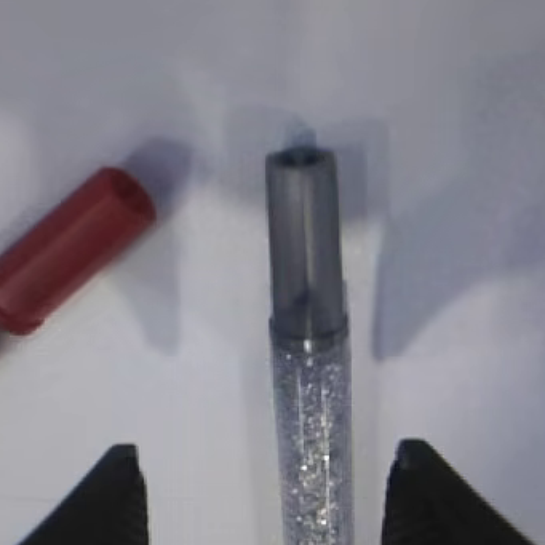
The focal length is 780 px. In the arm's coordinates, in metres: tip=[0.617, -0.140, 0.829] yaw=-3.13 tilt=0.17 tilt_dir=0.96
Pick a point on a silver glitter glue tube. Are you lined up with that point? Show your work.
Silver glitter glue tube: pixel (309, 477)
Where the gripper would land: (271, 376)
Gap right in the picture ~ 0.007 m
Gap up in the picture ~ -0.020 m
Picture right, in the arm's axes = (cos(yaw), sin(yaw)) = (cos(-3.13), sin(-3.13)) = (-1.000, -0.012)
Picture up, in the arm's axes = (-sin(yaw), cos(yaw)) = (0.012, -1.000)
Move = gap right * picture right + gap up * picture up = 0.007 * (-1.000, -0.012) + (-0.020) * (0.012, -1.000) = (-0.007, 0.020) m
New position = tip + move = (0.617, -0.140) + (-0.007, 0.020) = (0.610, -0.120) m
Distance to move = sqrt((-0.007)**2 + 0.020**2) = 0.021 m
Lined up (within 0.02 m)? 0.021 >= 0.02, so no
